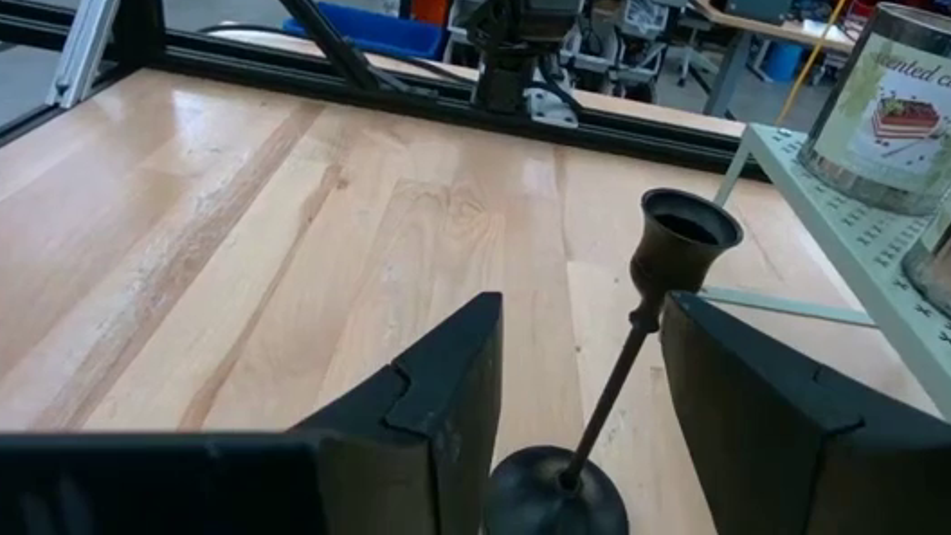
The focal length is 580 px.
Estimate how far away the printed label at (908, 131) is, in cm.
25.9
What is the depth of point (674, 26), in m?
2.076
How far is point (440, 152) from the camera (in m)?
0.545
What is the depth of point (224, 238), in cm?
38.0
